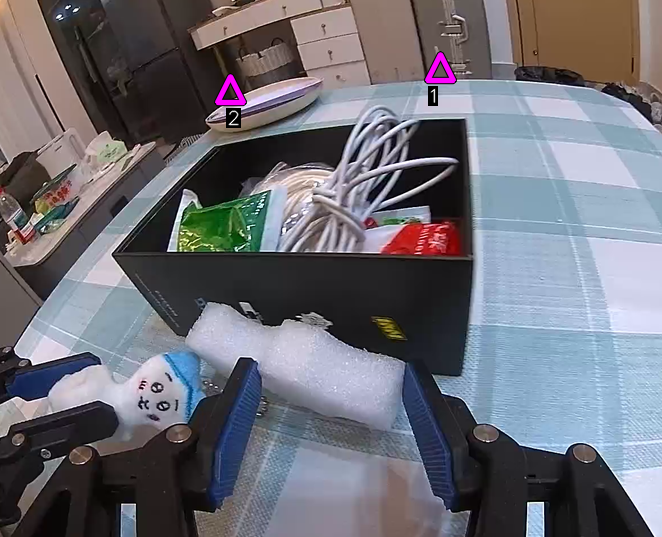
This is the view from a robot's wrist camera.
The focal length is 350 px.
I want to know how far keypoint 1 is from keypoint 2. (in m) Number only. 1.54
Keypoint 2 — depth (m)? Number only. 2.32
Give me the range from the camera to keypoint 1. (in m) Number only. 1.67
